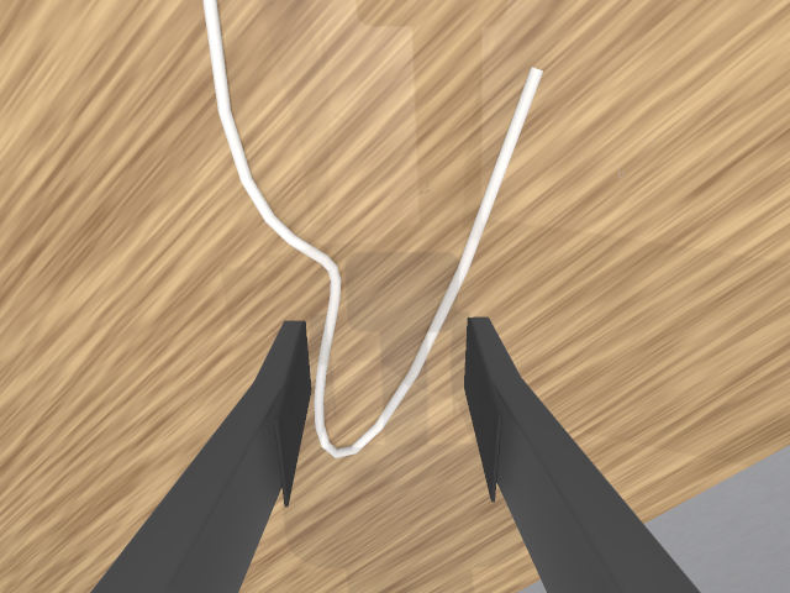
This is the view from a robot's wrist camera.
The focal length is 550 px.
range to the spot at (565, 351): 19.0 cm.
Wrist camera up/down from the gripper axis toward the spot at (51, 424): Down.
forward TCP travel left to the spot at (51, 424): 4.9 cm.
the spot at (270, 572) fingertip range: 15.8 cm.
